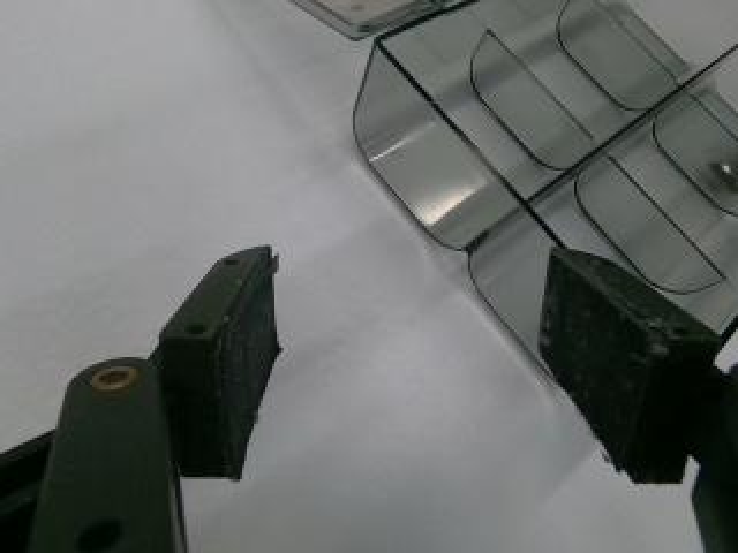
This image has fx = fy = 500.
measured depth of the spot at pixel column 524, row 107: 20.7 centimeters
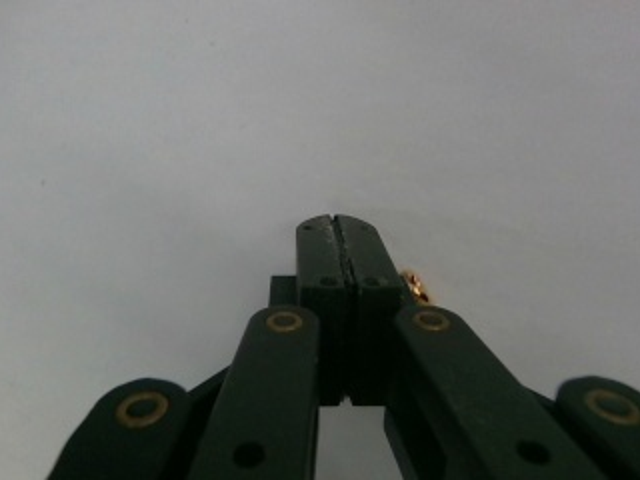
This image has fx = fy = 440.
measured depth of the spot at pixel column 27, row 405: 11.5 centimeters
